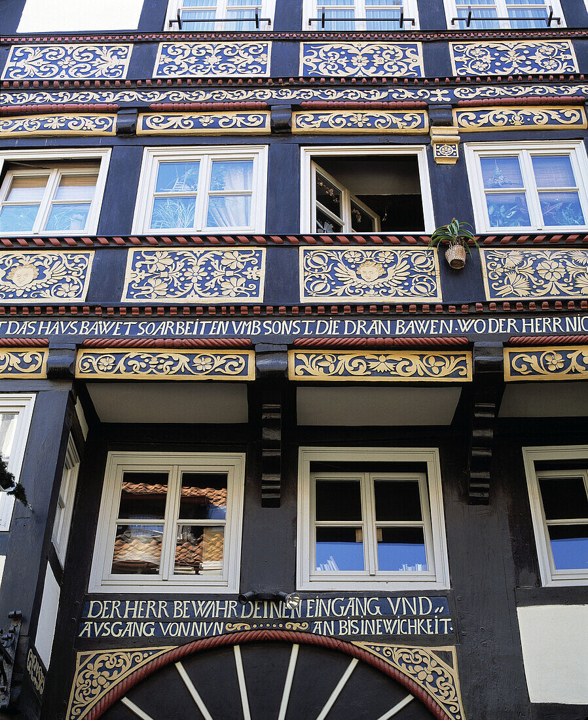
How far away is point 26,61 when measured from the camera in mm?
12484

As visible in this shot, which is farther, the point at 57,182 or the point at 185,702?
the point at 57,182

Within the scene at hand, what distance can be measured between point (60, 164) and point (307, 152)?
117 inches

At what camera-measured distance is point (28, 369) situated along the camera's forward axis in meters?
9.67

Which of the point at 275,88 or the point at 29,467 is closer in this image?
the point at 29,467

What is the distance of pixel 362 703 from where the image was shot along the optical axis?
877cm

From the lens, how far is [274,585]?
30.8 ft

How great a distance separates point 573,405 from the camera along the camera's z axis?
1002cm

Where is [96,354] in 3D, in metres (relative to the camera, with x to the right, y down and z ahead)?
(-1.96, -0.06, 9.76)

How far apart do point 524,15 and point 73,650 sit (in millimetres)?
9839

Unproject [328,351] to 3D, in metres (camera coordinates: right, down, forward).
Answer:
(0.34, -0.08, 9.71)

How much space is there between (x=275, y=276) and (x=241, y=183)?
160 cm

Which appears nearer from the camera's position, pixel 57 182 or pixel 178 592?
pixel 178 592

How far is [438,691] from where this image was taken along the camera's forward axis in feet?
28.8

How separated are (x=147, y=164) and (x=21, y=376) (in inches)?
127

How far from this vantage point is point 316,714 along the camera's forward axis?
8688 millimetres

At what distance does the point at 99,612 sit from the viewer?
924 centimetres

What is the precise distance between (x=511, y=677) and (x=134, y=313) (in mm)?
5036

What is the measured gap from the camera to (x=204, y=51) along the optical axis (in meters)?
12.5

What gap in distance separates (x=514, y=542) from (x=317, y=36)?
6.87 meters

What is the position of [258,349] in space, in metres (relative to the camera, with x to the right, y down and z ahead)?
(-0.35, -0.10, 9.69)
